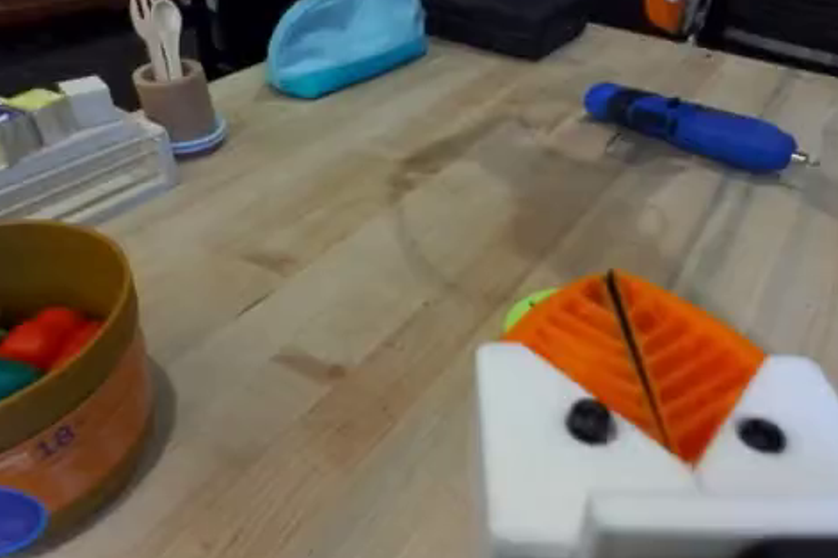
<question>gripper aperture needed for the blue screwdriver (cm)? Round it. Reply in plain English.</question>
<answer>My estimate is 4 cm.</answer>
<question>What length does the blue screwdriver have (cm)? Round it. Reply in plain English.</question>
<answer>Maybe 23 cm.</answer>
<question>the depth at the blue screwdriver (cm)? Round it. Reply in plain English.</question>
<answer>59 cm from the camera.</answer>
